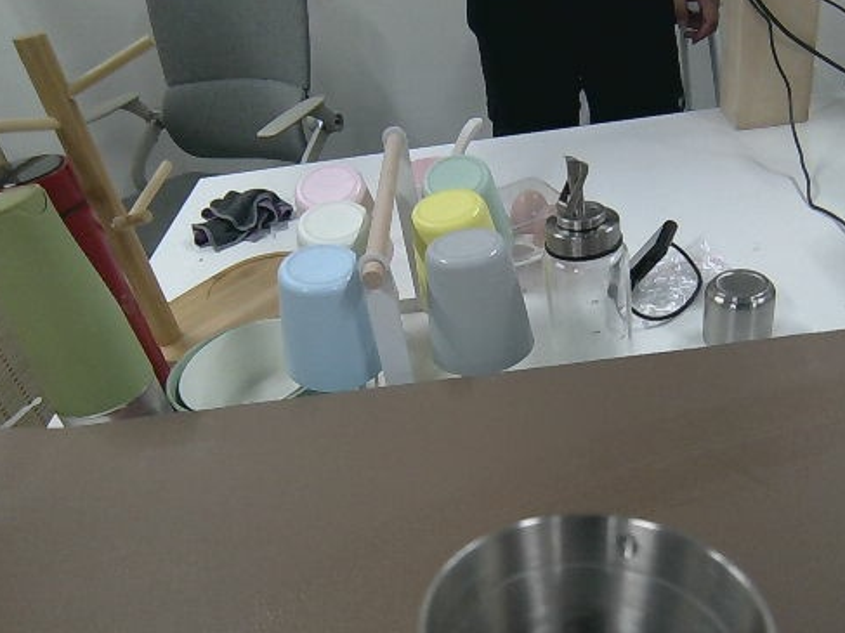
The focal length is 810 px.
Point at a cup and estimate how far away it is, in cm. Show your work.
Location: (479, 332)
Opposite edges: (430, 310), (520, 292)
Apparent size = √((520 - 430)² + (310 - 292)²) = 92 px
Real size ≈ 6.1 cm
Distance from the camera = focal length × real size / apparent size = 810 × 6.1 / 92 = 53.7 cm
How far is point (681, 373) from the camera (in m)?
0.496
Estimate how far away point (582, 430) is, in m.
0.466
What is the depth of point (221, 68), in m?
1.790
